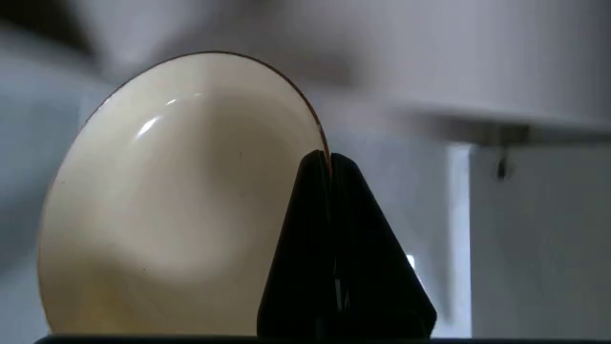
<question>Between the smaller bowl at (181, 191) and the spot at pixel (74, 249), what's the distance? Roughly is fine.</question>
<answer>roughly 6 cm</answer>
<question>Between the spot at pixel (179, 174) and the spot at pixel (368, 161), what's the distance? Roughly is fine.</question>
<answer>roughly 14 cm</answer>
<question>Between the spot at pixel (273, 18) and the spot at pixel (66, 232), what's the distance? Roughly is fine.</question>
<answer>roughly 20 cm</answer>
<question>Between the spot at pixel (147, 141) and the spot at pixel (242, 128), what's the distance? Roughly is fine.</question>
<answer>roughly 6 cm</answer>
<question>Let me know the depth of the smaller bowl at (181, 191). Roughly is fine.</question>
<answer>roughly 19 cm</answer>
